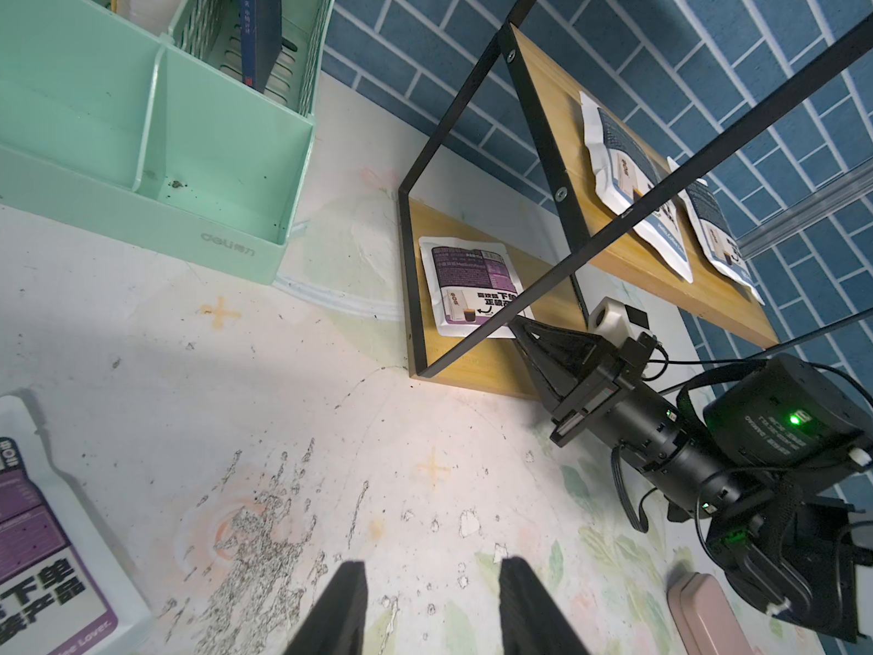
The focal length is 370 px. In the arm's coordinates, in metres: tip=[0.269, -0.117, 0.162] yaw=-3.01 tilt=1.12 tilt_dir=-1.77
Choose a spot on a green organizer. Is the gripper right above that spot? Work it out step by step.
Green organizer: at (75, 122)
Going straight down, the gripper lands at: (276, 581)
Offset right in the picture ~ -0.170 m
Offset up in the picture ~ 0.219 m
Picture right, in the arm's axes = (cos(yaw), sin(yaw)) = (cos(-3.01), sin(-3.01)) = (-0.991, -0.131)
Picture up, in the arm's axes = (-sin(yaw), cos(yaw)) = (0.131, -0.991)
Move = offset right * picture right + offset up * picture up = -0.170 * (-0.991, -0.131) + 0.219 * (0.131, -0.991) = (0.197, -0.195) m
New position = tip + move = (0.269, -0.117) + (0.197, -0.195) = (0.466, -0.312) m
Length of the move = sqrt(0.197**2 + (-0.195)**2) = 0.277 m
Lined up (within 0.02 m)? 0.277 >= 0.02, so no
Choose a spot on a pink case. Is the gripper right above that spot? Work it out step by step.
Pink case: at (706, 622)
Going straight down, the gripper lands at: (276, 581)
Offset right in the picture ~ 0.409 m
Offset up in the picture ~ -0.027 m
Picture right, in the arm's axes = (cos(yaw), sin(yaw)) = (cos(-3.01), sin(-3.01)) = (-0.991, -0.131)
Picture up, in the arm's axes = (-sin(yaw), cos(yaw)) = (0.131, -0.991)
Move = offset right * picture right + offset up * picture up = 0.409 * (-0.991, -0.131) + (-0.027) * (0.131, -0.991) = (-0.409, -0.027) m
New position = tip + move = (0.269, -0.117) + (-0.409, -0.027) = (-0.140, -0.144) m
Length of the move = sqrt((-0.409)**2 + (-0.027)**2) = 0.410 m
Lined up (within 0.02 m)? 0.410 >= 0.02, so no
